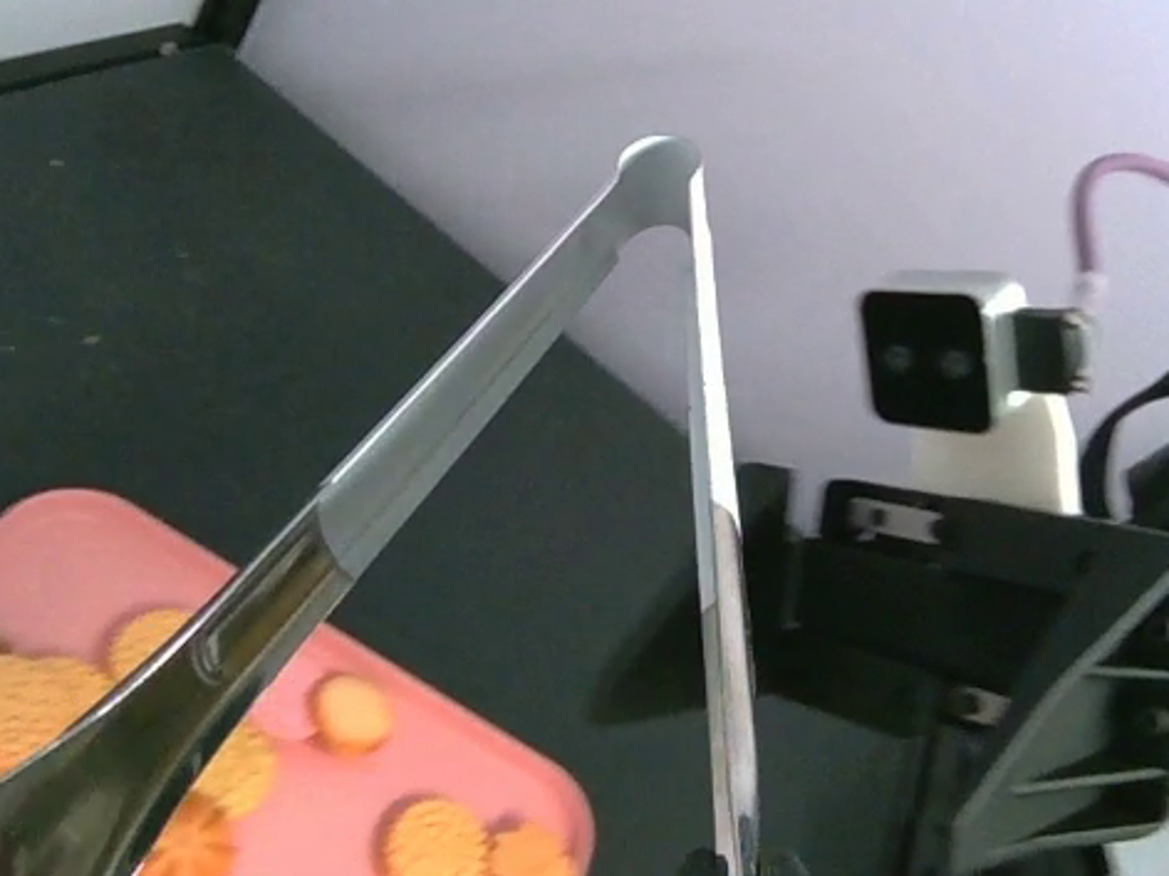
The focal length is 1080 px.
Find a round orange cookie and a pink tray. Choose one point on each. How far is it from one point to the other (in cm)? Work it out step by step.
Round orange cookie: at (437, 845), depth ≈ 47.6 cm
Pink tray: at (73, 560), depth ≈ 47.4 cm
Gap across the image ≈ 20.5 cm
Depth gap = 47.6 - 47.4 = 0.2 cm
Total distance = sqrt(gap across the image^2 + depth gap^2) = sqrt(20.5^2 + 0.2^2) = 20.5 cm
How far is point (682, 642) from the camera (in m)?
0.273
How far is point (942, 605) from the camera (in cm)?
28.7
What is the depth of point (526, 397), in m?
0.729
